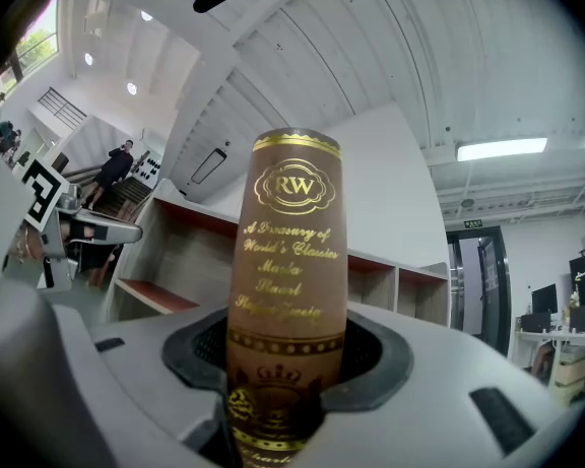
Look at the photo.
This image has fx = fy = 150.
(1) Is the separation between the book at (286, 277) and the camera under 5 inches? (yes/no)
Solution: yes
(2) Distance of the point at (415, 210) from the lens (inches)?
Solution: The camera is separated from the point at (415, 210) by 24.7 inches.
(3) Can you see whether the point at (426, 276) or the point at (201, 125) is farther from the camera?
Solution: Between the point at (426, 276) and the point at (201, 125), the one lying at greater depth is the point at (201, 125).
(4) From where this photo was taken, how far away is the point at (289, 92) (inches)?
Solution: The estimated depth of the point at (289, 92) from the camera is 48.0 inches.
